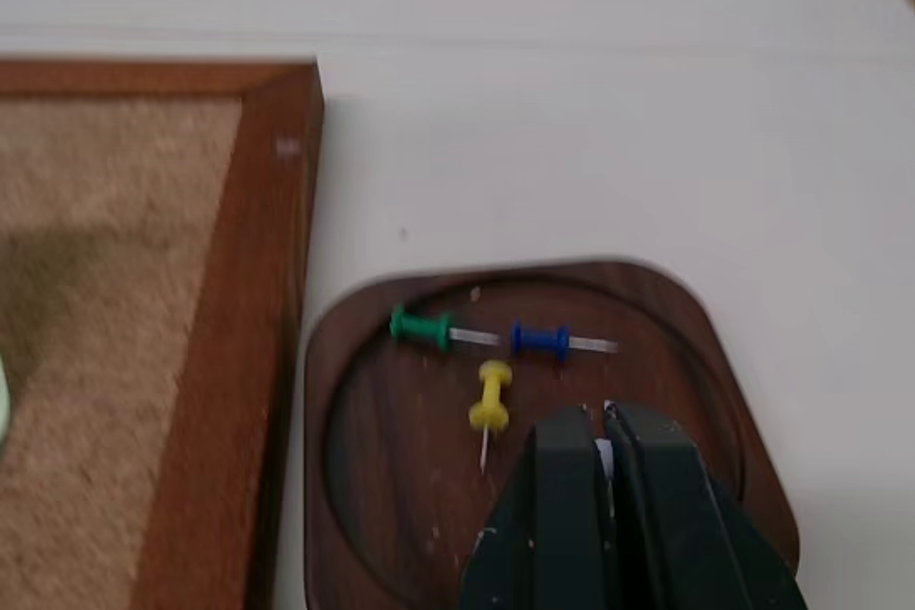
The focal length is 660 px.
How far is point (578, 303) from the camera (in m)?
0.155
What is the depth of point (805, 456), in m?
0.145
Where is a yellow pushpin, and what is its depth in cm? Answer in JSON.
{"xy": [487, 412], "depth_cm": 13.2}
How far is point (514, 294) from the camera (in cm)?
15.4
